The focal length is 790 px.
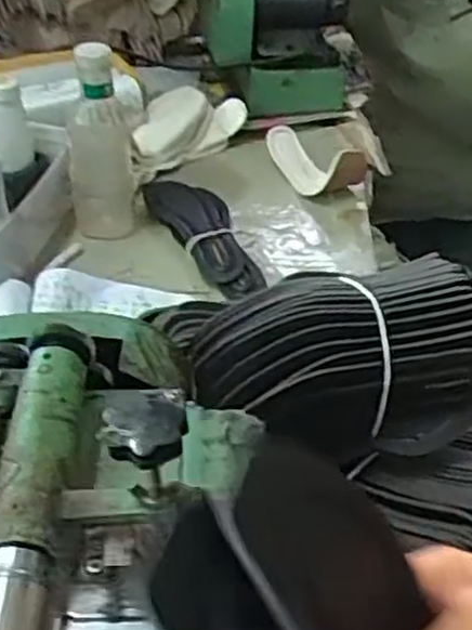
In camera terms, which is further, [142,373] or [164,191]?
[164,191]

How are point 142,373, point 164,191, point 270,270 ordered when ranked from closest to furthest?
point 142,373
point 270,270
point 164,191

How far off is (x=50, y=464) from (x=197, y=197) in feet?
2.462

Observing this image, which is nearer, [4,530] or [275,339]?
[4,530]

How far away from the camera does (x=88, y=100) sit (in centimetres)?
94.6

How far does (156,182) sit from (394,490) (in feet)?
2.204

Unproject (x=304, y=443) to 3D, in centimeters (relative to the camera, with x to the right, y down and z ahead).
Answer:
(5.3, 9.9, 60.7)

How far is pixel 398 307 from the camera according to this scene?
0.612 m

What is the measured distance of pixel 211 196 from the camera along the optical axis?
113.3 centimetres

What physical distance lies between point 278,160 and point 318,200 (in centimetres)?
11.8

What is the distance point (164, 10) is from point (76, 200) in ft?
1.765

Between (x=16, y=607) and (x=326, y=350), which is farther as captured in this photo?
(x=326, y=350)

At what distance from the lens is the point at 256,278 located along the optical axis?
98.1 cm

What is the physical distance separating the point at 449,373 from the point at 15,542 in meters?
0.359

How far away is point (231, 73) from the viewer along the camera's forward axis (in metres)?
1.300

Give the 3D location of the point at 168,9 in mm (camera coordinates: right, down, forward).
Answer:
(-115, -527, 1406)

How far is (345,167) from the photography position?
1.100m

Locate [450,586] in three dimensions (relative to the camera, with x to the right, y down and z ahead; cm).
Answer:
(9.5, 12.1, 34.1)

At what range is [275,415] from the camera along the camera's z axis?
0.583 m

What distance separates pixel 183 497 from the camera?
41.0 cm

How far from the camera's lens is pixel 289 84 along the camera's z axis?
1.281m

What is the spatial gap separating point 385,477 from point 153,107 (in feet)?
2.510

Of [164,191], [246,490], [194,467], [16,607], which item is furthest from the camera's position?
[164,191]
